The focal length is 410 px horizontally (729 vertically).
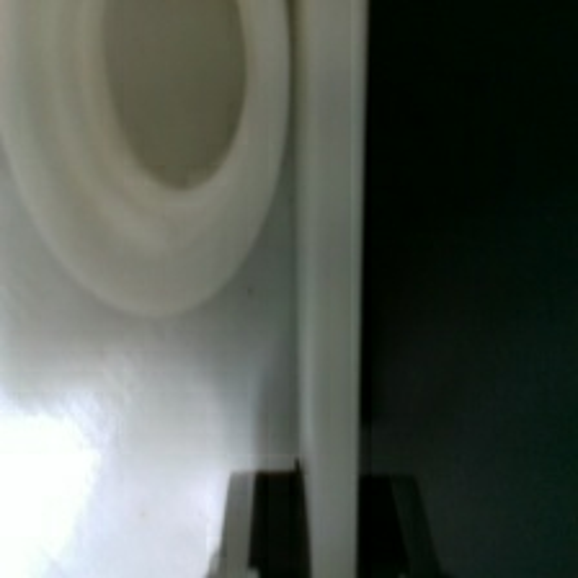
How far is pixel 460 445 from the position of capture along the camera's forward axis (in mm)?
106

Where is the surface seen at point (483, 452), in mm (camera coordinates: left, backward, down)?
(-50, -107, 25)

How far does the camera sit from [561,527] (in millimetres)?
113

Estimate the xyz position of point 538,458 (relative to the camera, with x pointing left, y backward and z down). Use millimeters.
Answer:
(-65, -109, 26)

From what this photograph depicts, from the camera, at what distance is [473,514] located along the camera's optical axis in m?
0.110

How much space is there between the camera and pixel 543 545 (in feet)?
0.375

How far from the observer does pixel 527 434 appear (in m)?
0.107

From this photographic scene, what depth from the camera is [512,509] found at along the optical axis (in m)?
0.111

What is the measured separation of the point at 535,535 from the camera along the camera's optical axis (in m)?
0.113

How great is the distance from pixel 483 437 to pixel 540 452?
1.6 centimetres

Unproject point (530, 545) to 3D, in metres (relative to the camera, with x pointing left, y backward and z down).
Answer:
(-0.066, -0.114, 0.041)

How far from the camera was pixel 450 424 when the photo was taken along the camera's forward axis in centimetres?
10.5

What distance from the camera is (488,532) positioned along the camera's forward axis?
0.112 meters
